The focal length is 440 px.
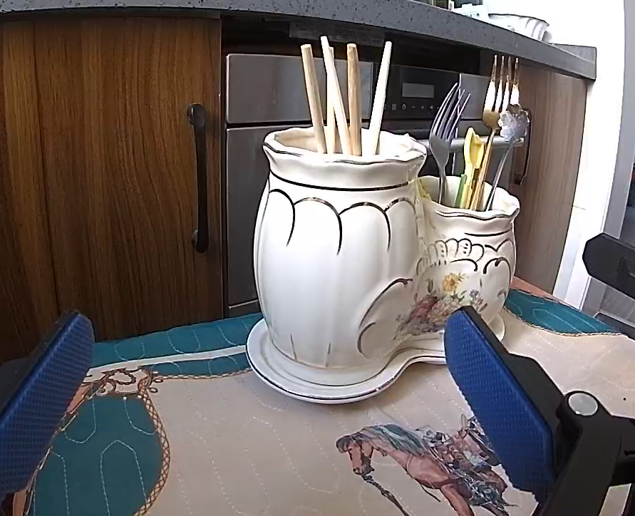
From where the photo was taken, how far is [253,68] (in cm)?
42.0

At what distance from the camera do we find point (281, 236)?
0.21 m

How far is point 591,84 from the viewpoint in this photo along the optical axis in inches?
37.31

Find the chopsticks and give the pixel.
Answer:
[353, 104]

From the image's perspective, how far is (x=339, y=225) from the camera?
200mm

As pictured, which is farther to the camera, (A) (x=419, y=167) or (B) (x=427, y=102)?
(B) (x=427, y=102)

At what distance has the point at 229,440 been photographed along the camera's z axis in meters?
0.22

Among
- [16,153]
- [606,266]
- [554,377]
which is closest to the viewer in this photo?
[606,266]

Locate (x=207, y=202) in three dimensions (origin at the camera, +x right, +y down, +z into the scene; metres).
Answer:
(-0.115, -0.057, 0.445)

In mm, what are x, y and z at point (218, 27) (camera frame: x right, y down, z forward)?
(-95, -227, 382)

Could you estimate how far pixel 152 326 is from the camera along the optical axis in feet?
1.51

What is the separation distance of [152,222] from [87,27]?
0.20m

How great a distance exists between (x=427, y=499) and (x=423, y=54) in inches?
24.74

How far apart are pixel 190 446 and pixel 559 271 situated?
4.088ft

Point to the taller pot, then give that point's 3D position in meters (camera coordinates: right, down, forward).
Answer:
(338, 252), at (0.010, -0.002, 0.203)

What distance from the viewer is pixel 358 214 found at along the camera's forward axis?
0.655ft

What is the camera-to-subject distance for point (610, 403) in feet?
0.79

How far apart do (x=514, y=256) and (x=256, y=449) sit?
191mm

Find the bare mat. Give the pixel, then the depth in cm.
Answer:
(242,497), 18.9 cm

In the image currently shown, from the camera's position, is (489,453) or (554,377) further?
(554,377)
